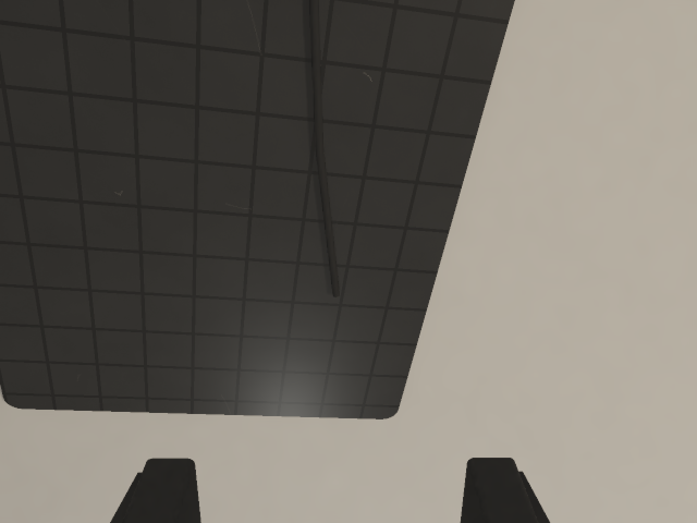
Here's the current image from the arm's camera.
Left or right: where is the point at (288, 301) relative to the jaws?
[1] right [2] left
2
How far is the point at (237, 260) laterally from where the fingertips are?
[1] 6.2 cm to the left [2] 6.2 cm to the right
1
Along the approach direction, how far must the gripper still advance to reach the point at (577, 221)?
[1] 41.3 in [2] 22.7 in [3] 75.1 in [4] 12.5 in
4
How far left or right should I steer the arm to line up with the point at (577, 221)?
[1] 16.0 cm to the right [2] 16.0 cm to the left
1
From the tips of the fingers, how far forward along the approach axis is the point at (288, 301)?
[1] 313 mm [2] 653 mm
1
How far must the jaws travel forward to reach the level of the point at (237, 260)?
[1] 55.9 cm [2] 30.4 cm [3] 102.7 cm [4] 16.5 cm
2
